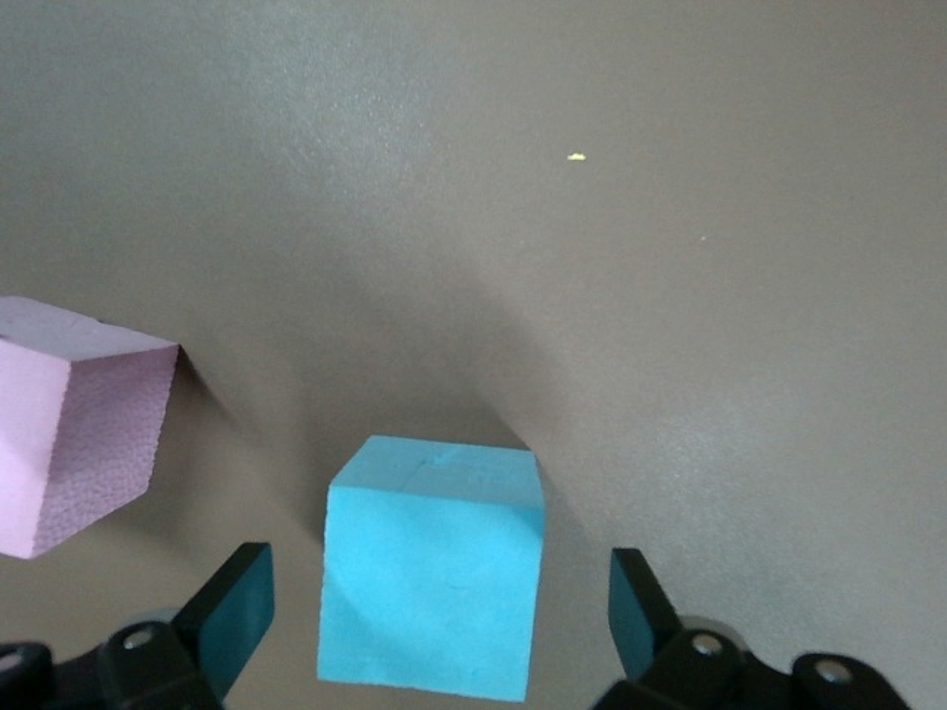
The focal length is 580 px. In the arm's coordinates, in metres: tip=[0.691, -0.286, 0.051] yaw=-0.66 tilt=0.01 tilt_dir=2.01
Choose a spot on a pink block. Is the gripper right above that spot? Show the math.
Pink block: pixel (74, 422)
Where the gripper would land: (442, 578)
Offset right in the image: about -0.107 m
Offset up in the image: about 0.046 m
Image right, in the arm's axes = (cos(yaw), sin(yaw)) = (cos(-0.66), sin(-0.66)) = (0.790, -0.613)
Image up, in the arm's axes = (-sin(yaw), cos(yaw)) = (0.613, 0.790)
Move = offset right * image right + offset up * image up = -0.107 * (0.790, -0.613) + 0.046 * (0.613, 0.790) = (-0.056, 0.102) m
Target = tip + move = (0.691, -0.286) + (-0.056, 0.102) = (0.635, -0.184) m
Distance to move = sqrt((-0.056)^2 + 0.102^2) = 0.116 m
Lined up (within 0.02 m)? 0.116 >= 0.02, so no
